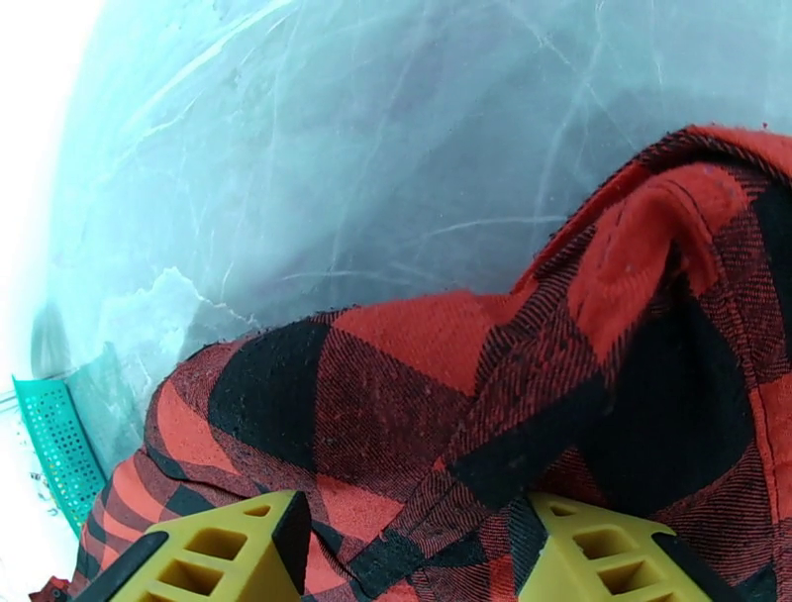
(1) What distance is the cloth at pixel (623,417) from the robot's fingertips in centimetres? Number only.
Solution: 5.3
